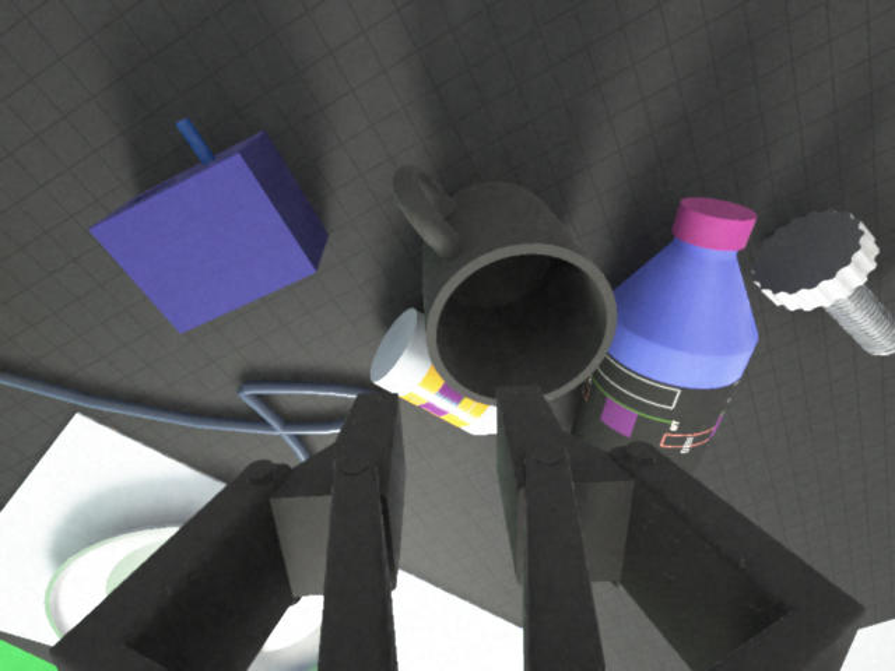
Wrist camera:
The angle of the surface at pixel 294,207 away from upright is 0°.
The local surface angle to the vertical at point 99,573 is 72°.
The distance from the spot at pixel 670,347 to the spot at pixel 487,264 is 9.3 cm.
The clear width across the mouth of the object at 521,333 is 6.3 cm.
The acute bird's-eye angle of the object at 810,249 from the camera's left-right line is 39°.
